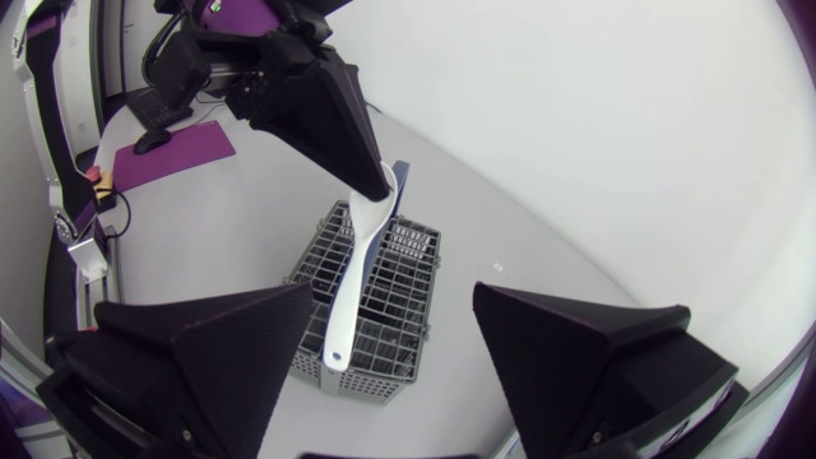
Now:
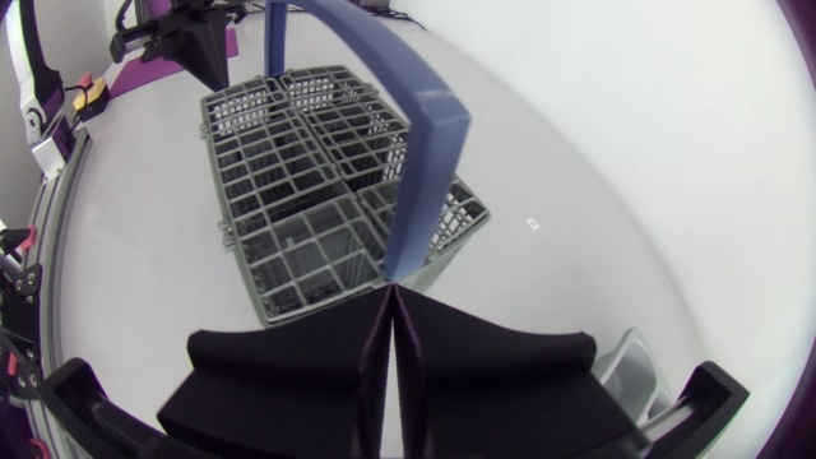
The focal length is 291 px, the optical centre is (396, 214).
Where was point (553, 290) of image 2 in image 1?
hidden
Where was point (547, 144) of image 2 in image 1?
[496, 204]
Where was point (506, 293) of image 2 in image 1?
hidden
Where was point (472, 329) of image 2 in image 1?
on the gripper
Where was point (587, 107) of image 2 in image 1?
[523, 168]
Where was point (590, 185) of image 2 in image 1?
[533, 227]
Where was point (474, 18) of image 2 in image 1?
[425, 102]
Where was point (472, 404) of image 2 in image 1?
on the gripper
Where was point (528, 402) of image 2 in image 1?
on the gripper
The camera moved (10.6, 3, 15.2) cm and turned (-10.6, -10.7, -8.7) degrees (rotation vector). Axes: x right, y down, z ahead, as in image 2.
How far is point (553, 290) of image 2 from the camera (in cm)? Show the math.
In image 1: hidden, so can't triangulate
Depth ≈ 29.9 cm
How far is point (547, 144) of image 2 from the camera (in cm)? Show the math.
In image 1: (496, 204)
Lens distortion: too large to triangulate
Depth ≈ 49.4 cm
